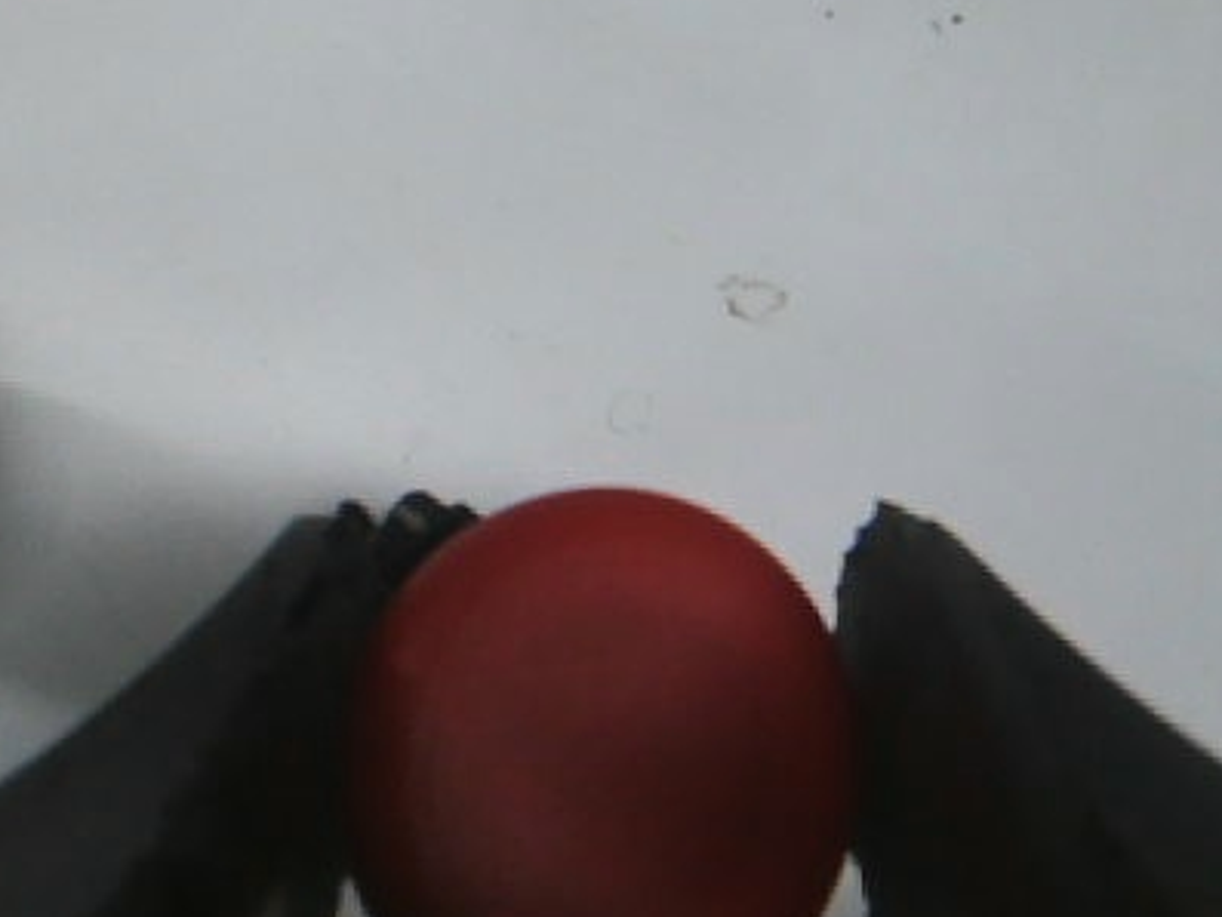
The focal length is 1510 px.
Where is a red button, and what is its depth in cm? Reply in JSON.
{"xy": [601, 798], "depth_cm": 10.4}
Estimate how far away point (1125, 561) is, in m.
0.208
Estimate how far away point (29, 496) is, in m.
0.168
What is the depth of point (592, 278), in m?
0.193
